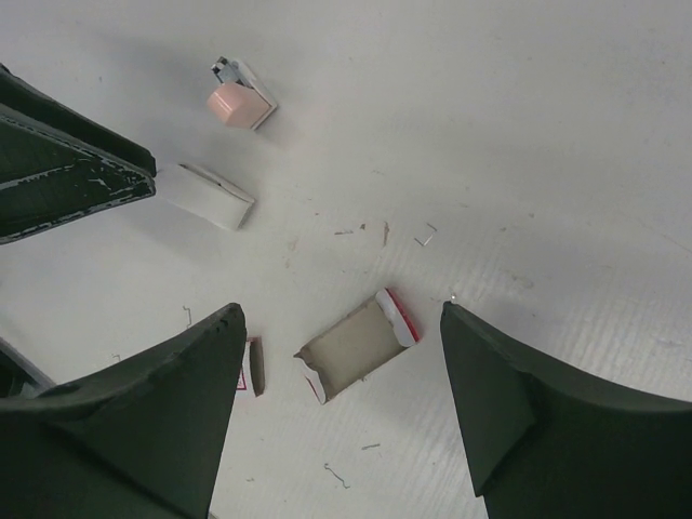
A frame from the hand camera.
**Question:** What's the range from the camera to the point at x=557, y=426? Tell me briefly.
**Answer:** Looks like 2.7 inches.

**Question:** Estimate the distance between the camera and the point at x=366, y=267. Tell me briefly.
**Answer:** About 10.7 inches from the camera.

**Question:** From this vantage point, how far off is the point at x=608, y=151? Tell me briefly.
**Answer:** Somewhere near 8.8 inches.

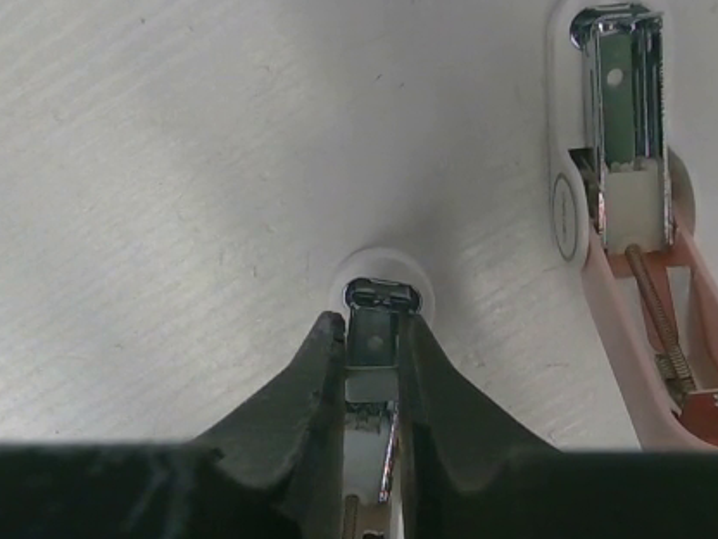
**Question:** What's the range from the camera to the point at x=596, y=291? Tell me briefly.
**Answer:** Looks like 5.7 inches.

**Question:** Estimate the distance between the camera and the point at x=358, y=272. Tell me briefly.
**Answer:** About 6.7 inches from the camera.

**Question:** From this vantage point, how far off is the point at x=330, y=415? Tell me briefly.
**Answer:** Somewhere near 3.6 inches.

